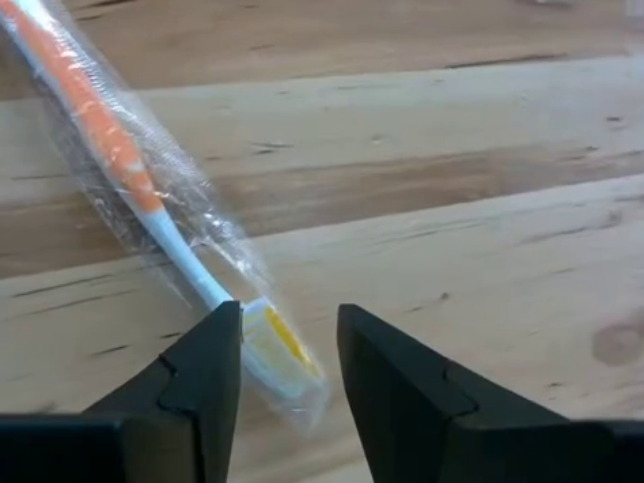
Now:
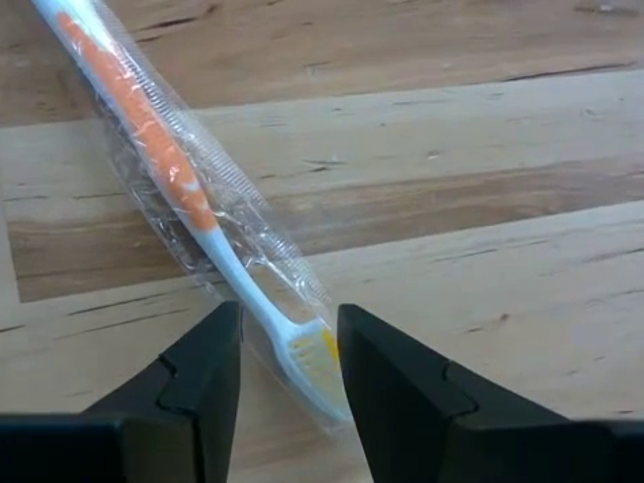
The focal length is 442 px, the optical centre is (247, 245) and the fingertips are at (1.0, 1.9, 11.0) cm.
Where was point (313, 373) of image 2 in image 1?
[258, 350]
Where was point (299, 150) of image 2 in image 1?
[244, 132]
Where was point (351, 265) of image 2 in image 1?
[296, 247]
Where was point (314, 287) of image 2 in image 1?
[258, 268]
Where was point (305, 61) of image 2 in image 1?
[249, 44]
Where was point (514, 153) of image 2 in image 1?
[454, 138]
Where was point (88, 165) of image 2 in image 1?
[28, 145]
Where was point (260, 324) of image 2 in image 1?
[205, 303]
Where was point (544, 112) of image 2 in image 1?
[482, 99]
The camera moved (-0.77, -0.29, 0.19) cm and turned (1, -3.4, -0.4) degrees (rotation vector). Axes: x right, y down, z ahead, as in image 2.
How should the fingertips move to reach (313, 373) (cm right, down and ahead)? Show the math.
Match in image 1: (258, 350)
Lens distortion: small
Without the rotation = (258, 350) rotated by (-1, 3.4, 0.4) degrees = (284, 359)
Parallax in x = 284 - 313 = -29 px
Pixels from centre = 284 - 247 = 37 px
Depth = (focal length * move right - pixels from centre * move ahead) / parallax = (442 * (-0.77) - 37 * 0.19) / (-29) = (-340.34 - 7.03) / (-29) = -347.37 / (-29) = 12.0 cm
Right of the camera = (x - centre x) * depth / focal length = (313 - 247) * 12.0 / 442 = 1.8 cm
Down from the camera = (y - centre y) * depth / focal length = (373 - 245) * 12.0 / 442 = 3.5 cm
From the fingertips = (right, down, depth) - fingertips = (1.8, 3.5, 12.0) - (1.0, 1.9, 11.0) = (0.8, 1.6, 1.0) cm
Between the fingers? no
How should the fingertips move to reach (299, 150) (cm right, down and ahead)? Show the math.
Match in image 1: (244, 132)
Lens distortion: small
Without the rotation = (244, 132) rotated by (-1, 3.4, 0.4) degrees = (271, 140)
Parallax in x = 271 - 299 = -28 px
Pixels from centre = 271 - 247 = 24 px
Depth = (focal length * move right - pixels from centre * move ahead) / parallax = (442 * (-0.77) - 24 * 0.19) / (-28) = (-340.34 - 4.56) / (-28) = -344.9 / (-28) = 12.3 cm
Right of the camera = (x - centre x) * depth / focal length = (299 - 247) * 12.3 / 442 = 1.4 cm
Down from the camera = (y - centre y) * depth / focal length = (150 - 245) * 12.3 / 442 = -2.6 cm
From the fingertips = (right, down, depth) - fingertips = (1.4, -2.6, 12.3) - (1.0, 1.9, 11.0) = (0.4, -4.5, 1.3) cm
Between the fingers? no
